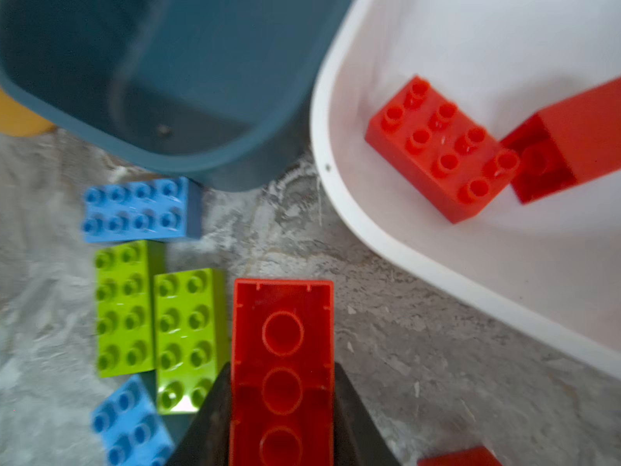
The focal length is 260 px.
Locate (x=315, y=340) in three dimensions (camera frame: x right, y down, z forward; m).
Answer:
(0.001, 0.031, 0.083)

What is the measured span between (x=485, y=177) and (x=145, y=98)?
204 millimetres

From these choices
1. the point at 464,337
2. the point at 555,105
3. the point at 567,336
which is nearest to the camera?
the point at 567,336

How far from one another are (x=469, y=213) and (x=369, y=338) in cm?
7.4

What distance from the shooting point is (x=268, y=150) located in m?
0.095

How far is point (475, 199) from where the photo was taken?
0.400 feet

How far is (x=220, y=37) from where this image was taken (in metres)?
0.167

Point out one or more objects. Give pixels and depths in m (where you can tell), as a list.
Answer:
- white tub [410, 242]
- teal tub [129, 80]: 0.164 m
- red brick [281, 315]: 0.082 m
- blue brick [140, 210]: 0.136 m

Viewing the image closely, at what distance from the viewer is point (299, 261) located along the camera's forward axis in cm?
14.6

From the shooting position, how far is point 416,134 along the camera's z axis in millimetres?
130

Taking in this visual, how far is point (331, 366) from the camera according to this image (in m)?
0.082

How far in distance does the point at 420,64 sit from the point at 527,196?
0.281 ft

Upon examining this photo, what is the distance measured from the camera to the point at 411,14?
15.1 cm

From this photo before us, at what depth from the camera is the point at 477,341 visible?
0.447 ft

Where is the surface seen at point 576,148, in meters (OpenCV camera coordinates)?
(0.101, -0.030, 0.112)

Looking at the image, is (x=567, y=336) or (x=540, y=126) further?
(x=540, y=126)

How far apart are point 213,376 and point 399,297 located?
0.326 feet

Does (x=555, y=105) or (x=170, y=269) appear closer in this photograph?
(x=555, y=105)
